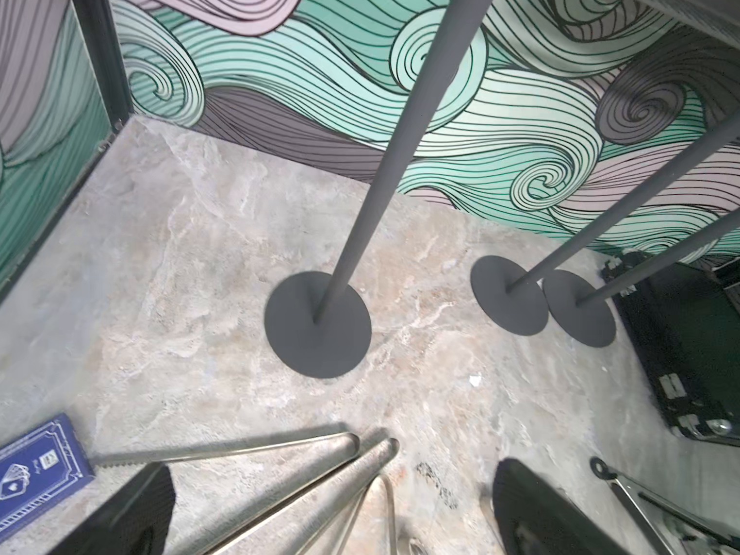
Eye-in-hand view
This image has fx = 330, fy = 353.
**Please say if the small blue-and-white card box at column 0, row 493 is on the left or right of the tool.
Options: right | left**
left

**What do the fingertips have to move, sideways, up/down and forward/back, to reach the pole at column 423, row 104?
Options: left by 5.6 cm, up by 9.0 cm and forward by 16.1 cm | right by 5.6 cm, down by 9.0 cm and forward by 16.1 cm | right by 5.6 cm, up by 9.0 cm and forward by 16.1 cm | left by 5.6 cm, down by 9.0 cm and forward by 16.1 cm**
right by 5.6 cm, up by 9.0 cm and forward by 16.1 cm

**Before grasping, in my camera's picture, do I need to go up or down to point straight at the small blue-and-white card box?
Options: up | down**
down

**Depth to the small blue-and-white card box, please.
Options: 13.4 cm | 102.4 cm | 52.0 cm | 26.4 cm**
26.4 cm

